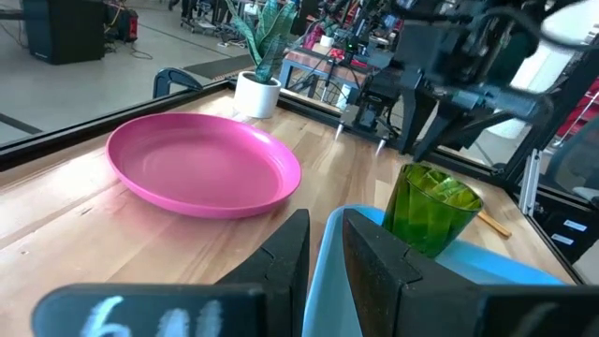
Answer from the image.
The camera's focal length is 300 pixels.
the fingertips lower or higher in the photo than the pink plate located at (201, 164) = lower
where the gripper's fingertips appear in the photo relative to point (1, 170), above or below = below
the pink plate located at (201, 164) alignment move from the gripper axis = left: 15.5 cm; down: 8.4 cm
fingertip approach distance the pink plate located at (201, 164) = 31.5 cm
